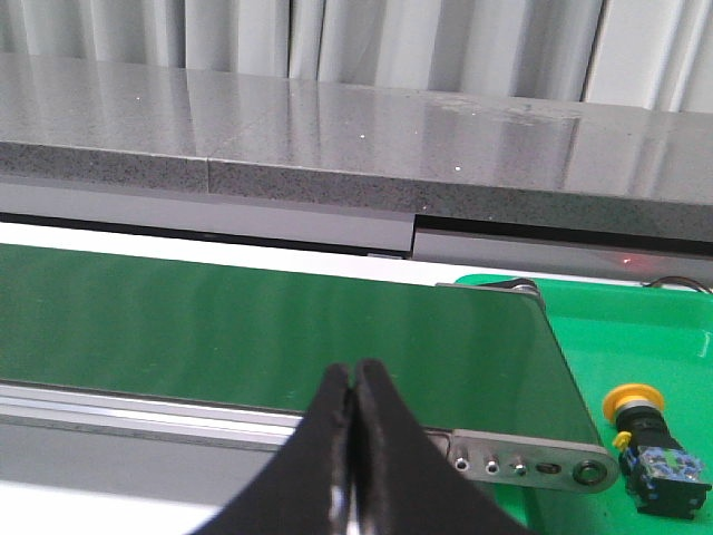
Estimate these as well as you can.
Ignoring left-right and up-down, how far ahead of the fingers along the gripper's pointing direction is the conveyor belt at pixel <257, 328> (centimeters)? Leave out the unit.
19.8
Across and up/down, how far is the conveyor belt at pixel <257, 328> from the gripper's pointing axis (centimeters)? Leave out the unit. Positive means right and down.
[-6.1, 8.7]
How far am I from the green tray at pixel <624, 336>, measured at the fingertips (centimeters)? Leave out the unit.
41.0
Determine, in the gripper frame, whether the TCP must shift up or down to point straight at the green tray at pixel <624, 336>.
down
